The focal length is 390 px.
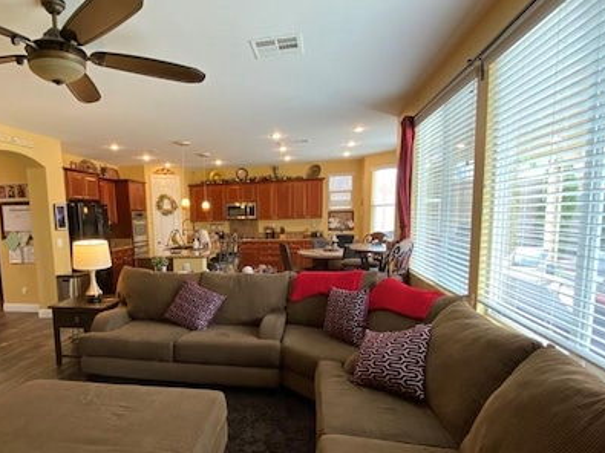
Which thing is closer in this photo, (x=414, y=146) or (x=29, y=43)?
(x=29, y=43)

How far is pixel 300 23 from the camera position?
8.94 feet

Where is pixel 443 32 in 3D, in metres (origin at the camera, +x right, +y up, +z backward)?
(0.91, 1.31, -3.14)

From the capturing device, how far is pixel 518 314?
96.7 inches

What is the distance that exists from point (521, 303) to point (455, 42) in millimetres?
1991

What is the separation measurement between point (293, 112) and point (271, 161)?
4169 millimetres

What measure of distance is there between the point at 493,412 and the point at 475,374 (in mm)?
317

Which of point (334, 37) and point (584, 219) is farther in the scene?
point (334, 37)

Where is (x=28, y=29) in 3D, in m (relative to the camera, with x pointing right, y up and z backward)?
(-1.79, 1.27, -2.40)

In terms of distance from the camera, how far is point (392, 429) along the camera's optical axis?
187cm

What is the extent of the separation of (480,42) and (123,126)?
13.0 feet

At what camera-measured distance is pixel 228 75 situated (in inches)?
138

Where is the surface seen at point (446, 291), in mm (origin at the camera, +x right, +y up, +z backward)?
(1176, -590, -3626)

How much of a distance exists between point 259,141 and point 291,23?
402 centimetres

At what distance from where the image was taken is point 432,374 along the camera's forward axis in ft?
7.18

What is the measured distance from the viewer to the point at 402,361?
7.49 feet

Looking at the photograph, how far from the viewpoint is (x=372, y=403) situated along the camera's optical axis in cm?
211

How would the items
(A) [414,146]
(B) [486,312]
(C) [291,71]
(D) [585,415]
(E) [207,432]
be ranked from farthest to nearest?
1. (A) [414,146]
2. (C) [291,71]
3. (B) [486,312]
4. (E) [207,432]
5. (D) [585,415]

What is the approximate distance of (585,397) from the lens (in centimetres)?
135

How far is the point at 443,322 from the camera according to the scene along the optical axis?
2.45m

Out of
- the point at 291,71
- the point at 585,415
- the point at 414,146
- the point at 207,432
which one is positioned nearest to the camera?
the point at 585,415

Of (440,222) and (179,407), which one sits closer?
(179,407)

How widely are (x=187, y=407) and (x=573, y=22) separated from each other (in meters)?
2.55
